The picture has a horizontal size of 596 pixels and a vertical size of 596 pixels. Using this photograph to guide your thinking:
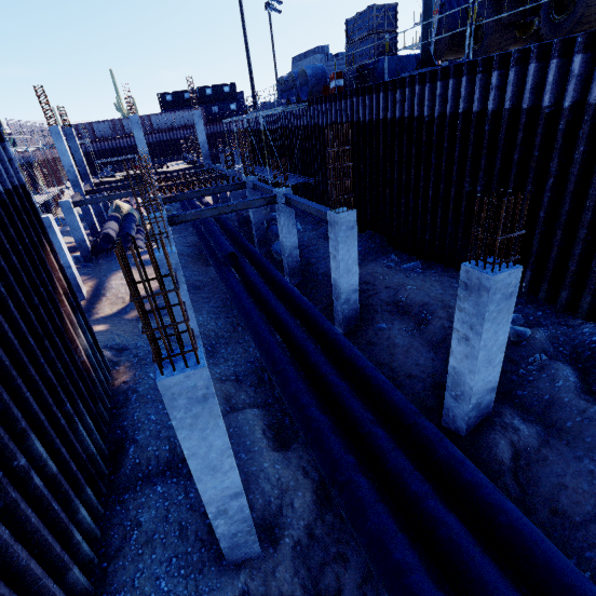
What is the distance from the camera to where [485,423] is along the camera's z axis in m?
6.90

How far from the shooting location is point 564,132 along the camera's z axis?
26.7 ft

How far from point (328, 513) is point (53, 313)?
7364mm

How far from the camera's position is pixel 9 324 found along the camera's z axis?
5672 mm

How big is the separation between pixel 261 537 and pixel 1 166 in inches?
360

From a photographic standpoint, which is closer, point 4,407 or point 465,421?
point 4,407

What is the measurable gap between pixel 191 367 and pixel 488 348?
196 inches

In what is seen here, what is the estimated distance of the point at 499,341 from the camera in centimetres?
616

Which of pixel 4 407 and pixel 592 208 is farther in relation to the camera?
pixel 592 208

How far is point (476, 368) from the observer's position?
623 cm

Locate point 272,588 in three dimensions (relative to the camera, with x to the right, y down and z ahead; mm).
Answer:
(-456, 5155, 5987)

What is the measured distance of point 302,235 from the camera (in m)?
19.0

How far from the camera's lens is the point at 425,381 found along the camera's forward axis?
8684 mm

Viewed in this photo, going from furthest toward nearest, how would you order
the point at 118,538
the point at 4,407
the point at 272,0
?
the point at 272,0
the point at 118,538
the point at 4,407

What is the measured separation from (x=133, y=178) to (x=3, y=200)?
2541 cm

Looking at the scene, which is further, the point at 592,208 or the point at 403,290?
the point at 403,290

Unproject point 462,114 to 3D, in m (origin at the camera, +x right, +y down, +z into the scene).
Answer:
(4.76, -5.31, 10.44)

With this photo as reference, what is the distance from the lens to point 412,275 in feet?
41.1

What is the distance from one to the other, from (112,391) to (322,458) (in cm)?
695

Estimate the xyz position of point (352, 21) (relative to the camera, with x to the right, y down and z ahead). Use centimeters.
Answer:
(233, -1200, 1540)

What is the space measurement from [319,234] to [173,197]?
7.83 metres

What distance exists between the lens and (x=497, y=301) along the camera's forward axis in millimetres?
5699

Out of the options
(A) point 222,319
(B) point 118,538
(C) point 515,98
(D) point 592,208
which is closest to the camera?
(B) point 118,538
